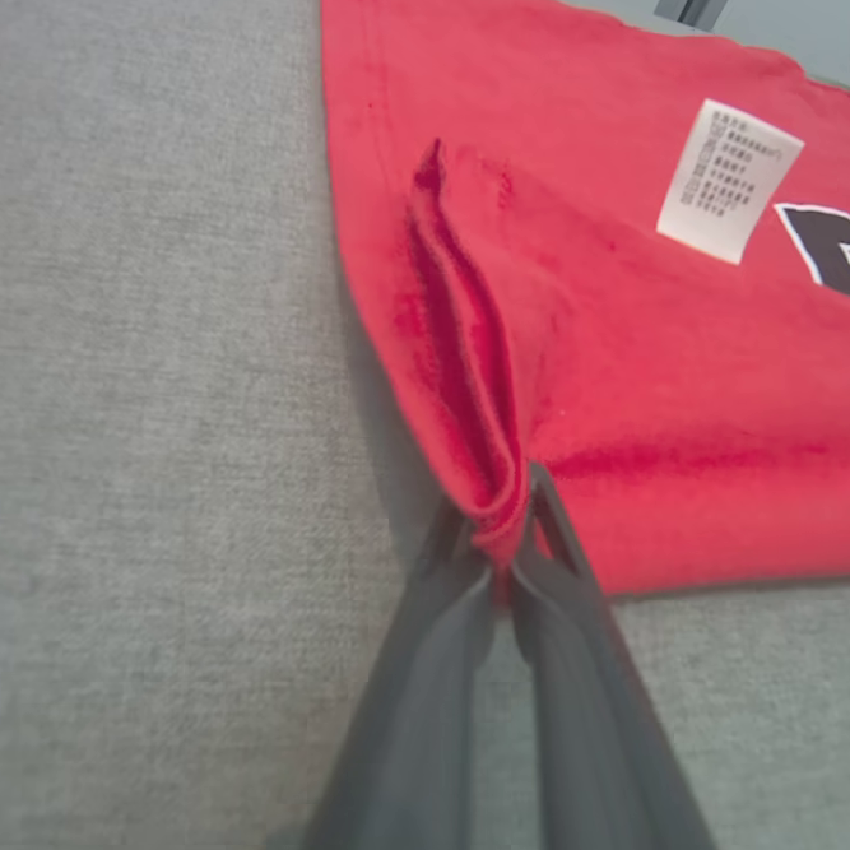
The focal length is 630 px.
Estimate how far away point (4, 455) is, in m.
0.09
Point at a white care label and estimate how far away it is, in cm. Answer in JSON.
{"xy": [741, 153], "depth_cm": 14.0}
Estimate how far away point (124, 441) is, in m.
0.10
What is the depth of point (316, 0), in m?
0.20
